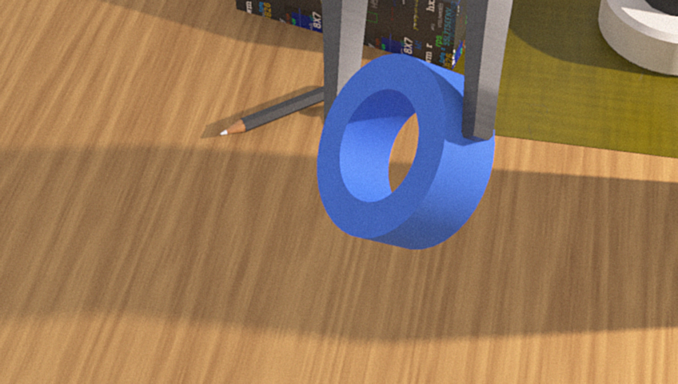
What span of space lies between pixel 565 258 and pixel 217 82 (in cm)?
26.6

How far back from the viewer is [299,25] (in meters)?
0.879

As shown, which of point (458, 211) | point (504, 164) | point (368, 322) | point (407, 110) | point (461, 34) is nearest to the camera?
point (458, 211)

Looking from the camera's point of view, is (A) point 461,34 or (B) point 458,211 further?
(A) point 461,34

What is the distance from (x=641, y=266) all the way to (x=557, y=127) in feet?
0.397

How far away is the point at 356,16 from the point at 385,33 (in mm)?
473

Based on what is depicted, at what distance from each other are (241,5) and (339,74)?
529 millimetres

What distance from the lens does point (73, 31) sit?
882 millimetres

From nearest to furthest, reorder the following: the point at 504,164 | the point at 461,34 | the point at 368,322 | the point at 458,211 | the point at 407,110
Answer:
the point at 458,211
the point at 407,110
the point at 368,322
the point at 504,164
the point at 461,34

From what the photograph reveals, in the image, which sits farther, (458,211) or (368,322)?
(368,322)

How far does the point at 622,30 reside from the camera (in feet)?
2.752

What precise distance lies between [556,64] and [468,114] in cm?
53.9

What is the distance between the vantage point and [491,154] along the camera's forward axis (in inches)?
13.26

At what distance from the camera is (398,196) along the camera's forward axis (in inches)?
13.18

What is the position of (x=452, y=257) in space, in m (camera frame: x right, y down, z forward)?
(0.067, 0.039, 0.738)

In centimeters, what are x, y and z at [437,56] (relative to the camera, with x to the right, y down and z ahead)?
(6.7, -9.2, 84.5)

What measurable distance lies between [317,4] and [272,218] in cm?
17.7

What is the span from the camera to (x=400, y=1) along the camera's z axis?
82.5cm

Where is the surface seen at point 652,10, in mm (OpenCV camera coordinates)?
(210, -121, 835)

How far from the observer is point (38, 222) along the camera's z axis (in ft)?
2.495

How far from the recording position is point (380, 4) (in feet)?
2.736

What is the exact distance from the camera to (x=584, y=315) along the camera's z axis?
0.708 metres

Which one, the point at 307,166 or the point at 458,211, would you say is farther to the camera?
the point at 307,166
